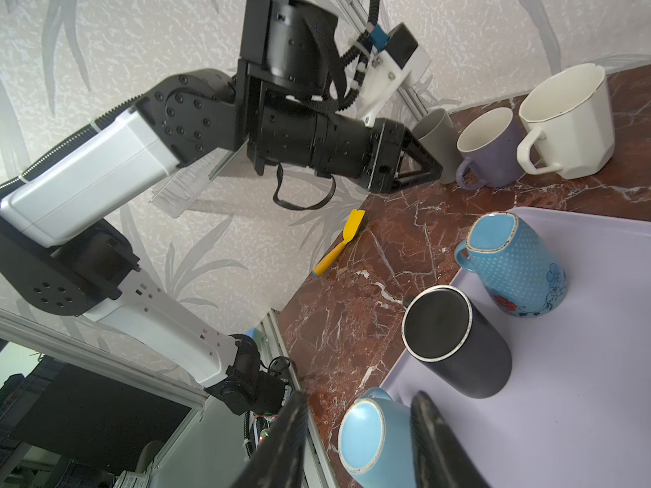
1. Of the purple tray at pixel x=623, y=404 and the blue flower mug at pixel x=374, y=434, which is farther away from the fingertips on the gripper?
the purple tray
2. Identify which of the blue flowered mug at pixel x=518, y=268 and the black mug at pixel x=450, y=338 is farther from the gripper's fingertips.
the blue flowered mug
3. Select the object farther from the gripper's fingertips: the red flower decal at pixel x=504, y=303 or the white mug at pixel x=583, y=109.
the white mug
